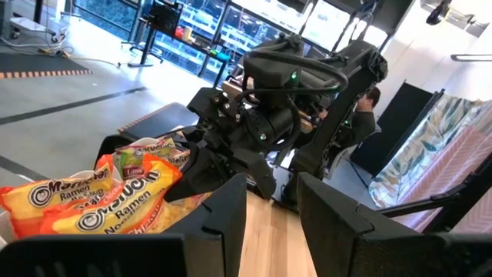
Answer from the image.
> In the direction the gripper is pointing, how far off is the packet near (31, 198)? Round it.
about 0.12 m
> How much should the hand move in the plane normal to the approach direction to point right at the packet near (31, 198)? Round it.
0.23 m to the left and 0.08 m down
